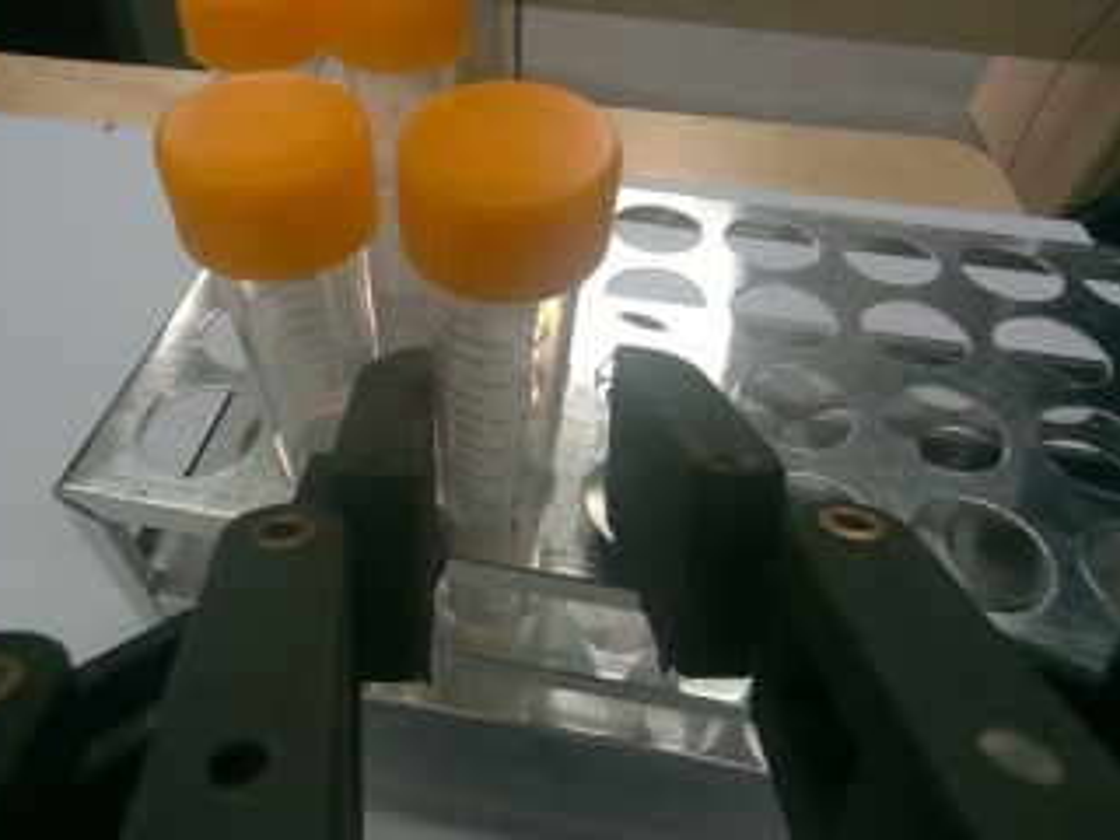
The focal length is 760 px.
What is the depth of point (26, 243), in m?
0.275
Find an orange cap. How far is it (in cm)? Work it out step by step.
Position in the image: (264, 134)
Opposite edges: (171, 202), (368, 153)
Size in the image = √((368 - 171)² + (202 - 153)²) = 203 px
Actual size ≈ 1.9 cm
Depth = focal length × actual size / size in the image = 760 × 1.9 / 203 = 7.1 cm
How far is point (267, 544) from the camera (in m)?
0.068
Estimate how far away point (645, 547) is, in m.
0.087
